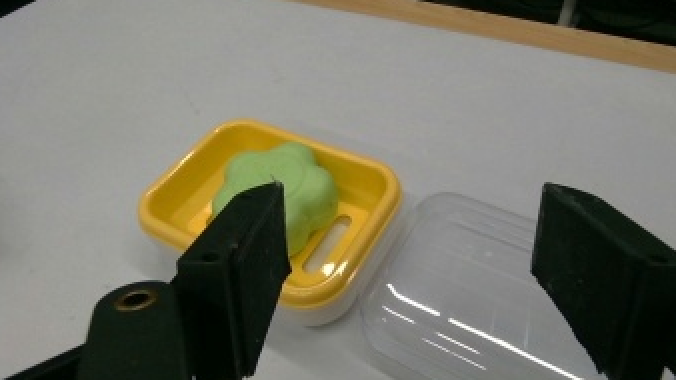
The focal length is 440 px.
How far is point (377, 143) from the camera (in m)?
0.304
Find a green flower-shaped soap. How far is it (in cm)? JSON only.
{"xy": [285, 165], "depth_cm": 23.2}
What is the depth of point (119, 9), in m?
0.465
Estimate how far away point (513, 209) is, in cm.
25.8
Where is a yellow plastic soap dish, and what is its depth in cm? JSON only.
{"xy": [323, 285], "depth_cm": 19.6}
